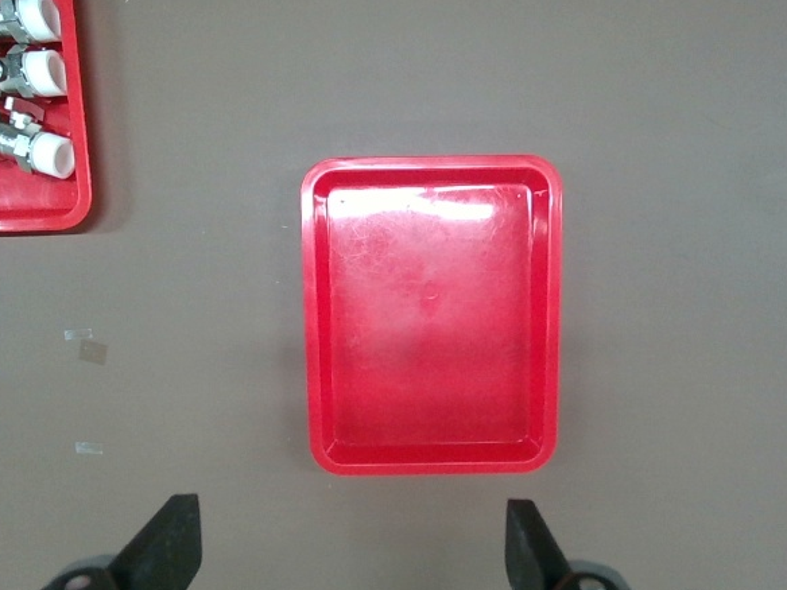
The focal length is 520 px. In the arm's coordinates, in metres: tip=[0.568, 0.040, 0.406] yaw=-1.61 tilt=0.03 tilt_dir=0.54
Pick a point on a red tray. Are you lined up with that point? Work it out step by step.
Red tray: at (433, 251)
Spot straight below the gripper: (385, 340)
Offset right in the image ≈ 0.051 m
Offset up in the image ≈ 0.096 m
Image right, in the arm's axes = (cos(yaw), sin(yaw)) = (cos(-1.61), sin(-1.61)) = (-0.039, -0.999)
Image up, in the arm's axes = (-sin(yaw), cos(yaw)) = (0.999, -0.039)
Move = offset right × image right + offset up × image up = 0.051 × (-0.039, -0.999) + 0.096 × (0.999, -0.039) = (0.094, -0.055) m
Target = tip + move = (0.568, 0.040) + (0.094, -0.055) = (0.662, -0.015) m
Length of the move = √(0.094² + (-0.055)²) = 0.109 m
Lined up (within 0.02 m)? 0.109 ≥ 0.02, so no
